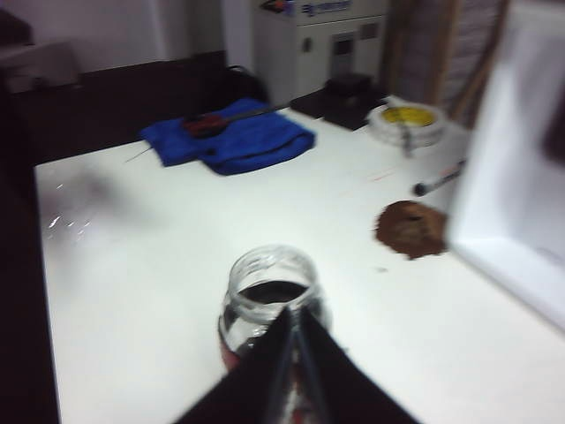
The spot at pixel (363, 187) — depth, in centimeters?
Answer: approximately 51.9 cm
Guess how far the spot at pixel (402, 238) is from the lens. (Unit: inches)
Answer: approximately 17.0 in
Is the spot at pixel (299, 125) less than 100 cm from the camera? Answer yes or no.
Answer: yes
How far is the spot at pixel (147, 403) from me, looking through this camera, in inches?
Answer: approximately 11.3 in
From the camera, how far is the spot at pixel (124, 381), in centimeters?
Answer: approximately 30.2 cm
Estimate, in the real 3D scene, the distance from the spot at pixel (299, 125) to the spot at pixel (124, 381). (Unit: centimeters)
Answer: approximately 41.7 cm
